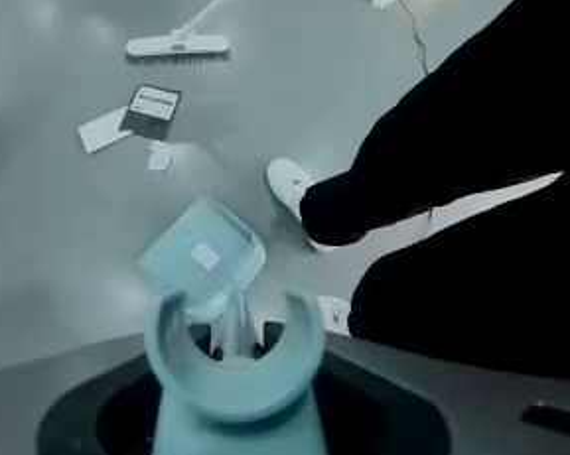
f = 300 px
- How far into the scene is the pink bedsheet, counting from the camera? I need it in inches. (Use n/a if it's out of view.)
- n/a
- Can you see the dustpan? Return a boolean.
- true
